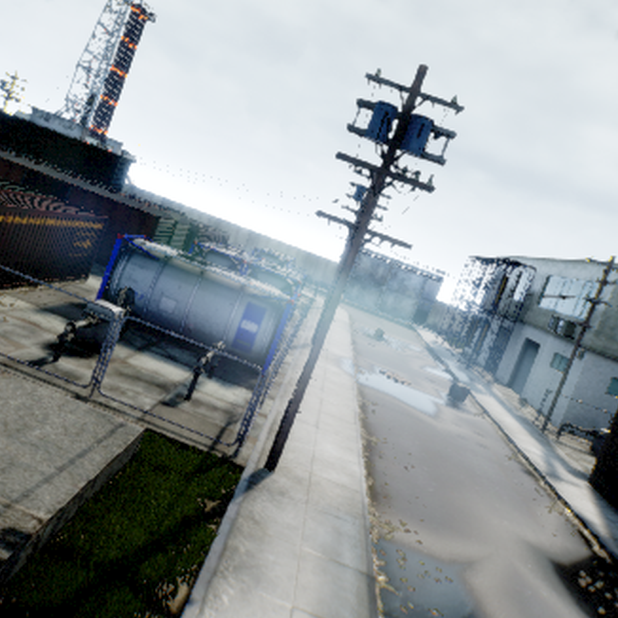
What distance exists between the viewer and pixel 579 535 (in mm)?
19251

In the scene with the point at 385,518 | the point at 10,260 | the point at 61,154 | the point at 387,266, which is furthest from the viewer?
the point at 387,266

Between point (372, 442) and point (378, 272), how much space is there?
5013 centimetres

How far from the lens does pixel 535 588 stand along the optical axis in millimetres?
14399

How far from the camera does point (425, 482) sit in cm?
1859

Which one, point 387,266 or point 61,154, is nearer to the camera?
point 61,154

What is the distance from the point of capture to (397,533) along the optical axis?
14387 mm

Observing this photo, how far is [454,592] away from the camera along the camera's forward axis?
1274cm

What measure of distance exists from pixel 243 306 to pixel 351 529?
419 inches

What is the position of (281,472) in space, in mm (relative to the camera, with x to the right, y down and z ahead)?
(-670, 3799, 14661)

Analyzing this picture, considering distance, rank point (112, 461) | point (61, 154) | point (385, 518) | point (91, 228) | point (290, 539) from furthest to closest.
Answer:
point (61, 154)
point (91, 228)
point (385, 518)
point (290, 539)
point (112, 461)

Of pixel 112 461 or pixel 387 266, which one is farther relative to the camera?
pixel 387 266

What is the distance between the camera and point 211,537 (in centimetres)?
1096

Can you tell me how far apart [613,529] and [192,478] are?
15.0 meters

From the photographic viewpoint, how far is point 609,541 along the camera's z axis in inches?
754

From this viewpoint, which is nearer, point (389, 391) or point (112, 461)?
point (112, 461)

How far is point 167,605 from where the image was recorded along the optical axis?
29.0 feet

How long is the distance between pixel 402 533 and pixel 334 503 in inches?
70.6

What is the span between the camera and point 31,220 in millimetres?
20352

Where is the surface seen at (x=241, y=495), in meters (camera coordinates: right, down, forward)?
(-1.40, 3.77, 12.77)

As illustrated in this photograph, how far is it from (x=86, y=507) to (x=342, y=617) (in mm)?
4507

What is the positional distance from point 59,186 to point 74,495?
3343cm

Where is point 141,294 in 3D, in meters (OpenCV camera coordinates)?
(-6.19, -0.60, 22.17)
